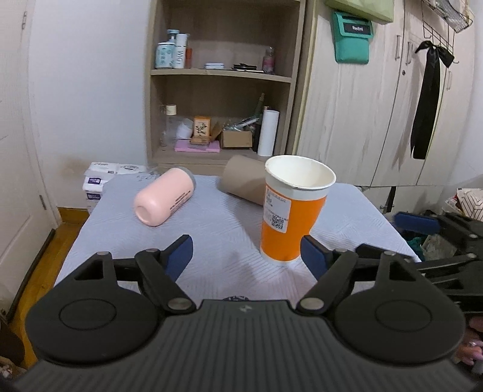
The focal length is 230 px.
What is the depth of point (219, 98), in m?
0.933
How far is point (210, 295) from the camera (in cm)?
24.0
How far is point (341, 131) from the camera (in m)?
0.721
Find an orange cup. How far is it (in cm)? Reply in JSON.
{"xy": [291, 223], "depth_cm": 24.9}
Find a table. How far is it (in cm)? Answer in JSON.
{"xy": [211, 229], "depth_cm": 34.7}
